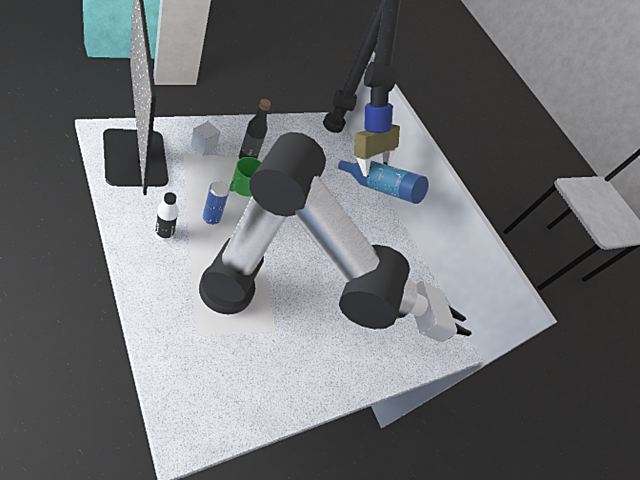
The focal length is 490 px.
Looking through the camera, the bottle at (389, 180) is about 4.3 feet away.
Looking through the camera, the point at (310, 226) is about 2.9 feet away.
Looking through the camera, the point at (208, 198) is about 4.2 feet away.
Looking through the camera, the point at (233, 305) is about 4.0 feet away.
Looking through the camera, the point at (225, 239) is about 4.4 feet away.
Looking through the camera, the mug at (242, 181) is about 4.7 feet away.
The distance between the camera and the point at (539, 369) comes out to 7.9 feet.
